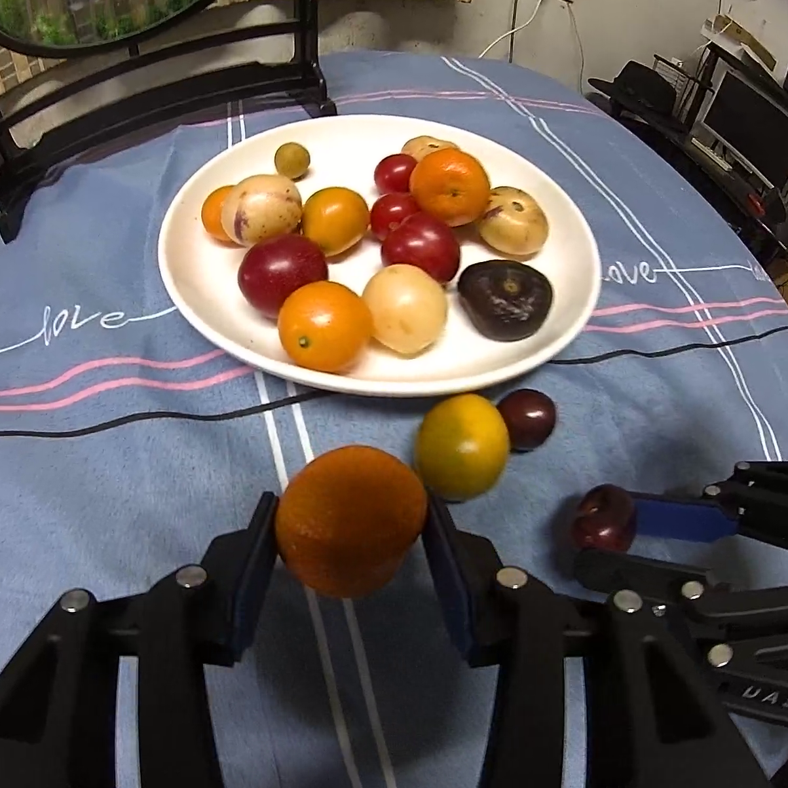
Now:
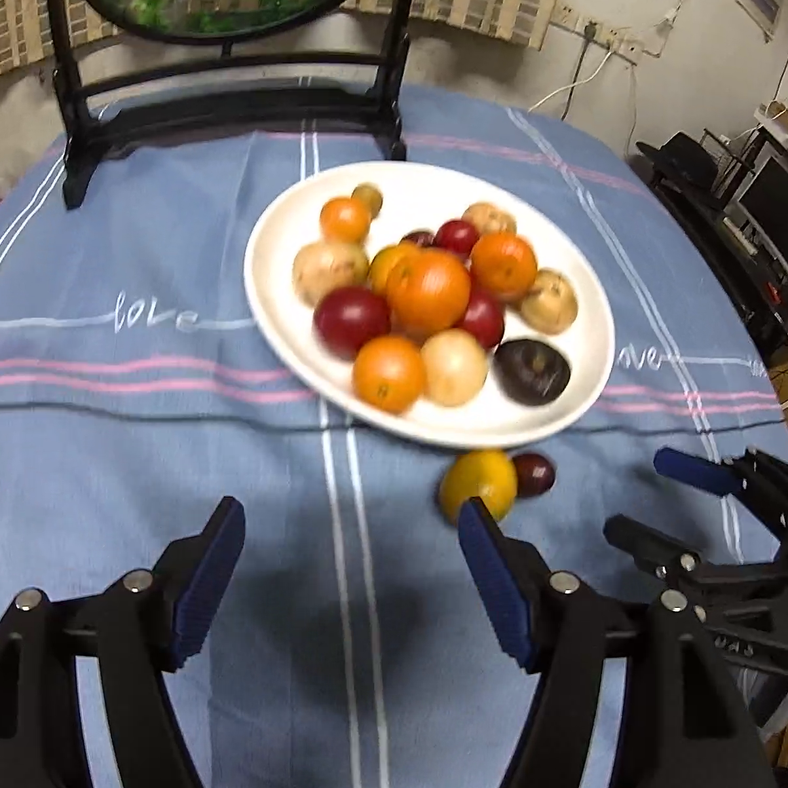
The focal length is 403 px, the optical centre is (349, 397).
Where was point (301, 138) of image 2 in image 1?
[227, 122]
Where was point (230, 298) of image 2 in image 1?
[155, 288]
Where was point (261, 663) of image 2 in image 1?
[226, 695]
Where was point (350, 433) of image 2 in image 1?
[297, 405]
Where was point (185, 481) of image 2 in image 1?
[119, 493]
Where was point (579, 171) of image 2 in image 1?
[527, 101]
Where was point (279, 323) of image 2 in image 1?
[201, 300]
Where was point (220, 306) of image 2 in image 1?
[146, 299]
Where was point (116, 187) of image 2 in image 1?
[48, 209]
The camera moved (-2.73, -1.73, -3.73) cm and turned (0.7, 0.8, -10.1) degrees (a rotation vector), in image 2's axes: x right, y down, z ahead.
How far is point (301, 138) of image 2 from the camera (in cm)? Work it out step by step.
Same point in image 1: (227, 122)
Lens distortion: too large to triangulate
Depth ≈ 37.5 cm
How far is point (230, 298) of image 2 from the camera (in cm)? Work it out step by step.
Same point in image 1: (155, 288)
Lens distortion: too large to triangulate
Depth ≈ 25.0 cm
